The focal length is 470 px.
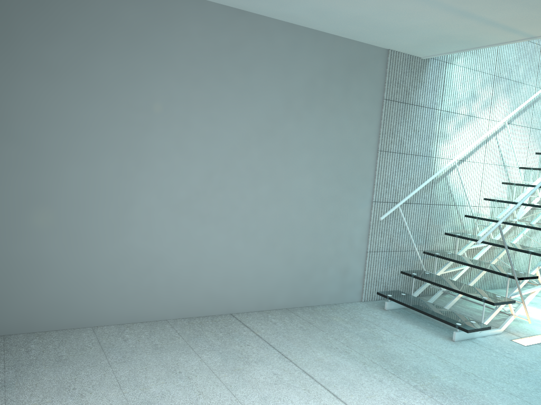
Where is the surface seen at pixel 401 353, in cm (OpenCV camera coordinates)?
(77, 99, 276)

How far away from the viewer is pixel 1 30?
2.36 meters

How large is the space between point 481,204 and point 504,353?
5.82ft

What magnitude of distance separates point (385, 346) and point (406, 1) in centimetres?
201

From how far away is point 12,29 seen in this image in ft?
7.81

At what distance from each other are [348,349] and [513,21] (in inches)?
84.7

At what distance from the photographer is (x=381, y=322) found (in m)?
3.27

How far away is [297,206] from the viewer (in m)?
3.36

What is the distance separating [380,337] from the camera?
2.98 metres

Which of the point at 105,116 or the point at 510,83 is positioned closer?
the point at 105,116

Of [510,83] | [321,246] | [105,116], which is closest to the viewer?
[105,116]

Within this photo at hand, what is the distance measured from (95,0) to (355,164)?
2.09 meters

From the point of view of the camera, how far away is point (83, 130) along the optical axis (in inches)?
102

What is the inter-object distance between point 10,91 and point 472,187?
3721mm

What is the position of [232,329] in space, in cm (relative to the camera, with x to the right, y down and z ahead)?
(-24, 88, 288)

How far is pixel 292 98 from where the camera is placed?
325cm

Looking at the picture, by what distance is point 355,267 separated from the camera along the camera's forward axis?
3.69 metres

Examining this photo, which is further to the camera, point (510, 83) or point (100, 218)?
point (510, 83)

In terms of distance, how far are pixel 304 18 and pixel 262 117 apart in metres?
0.70

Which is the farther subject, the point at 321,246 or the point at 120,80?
the point at 321,246

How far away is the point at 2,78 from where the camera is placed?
2379mm

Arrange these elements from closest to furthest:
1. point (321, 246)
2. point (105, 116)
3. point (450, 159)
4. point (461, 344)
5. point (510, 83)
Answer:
1. point (105, 116)
2. point (461, 344)
3. point (321, 246)
4. point (450, 159)
5. point (510, 83)

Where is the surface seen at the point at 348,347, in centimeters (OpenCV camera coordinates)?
(46, 96, 278)
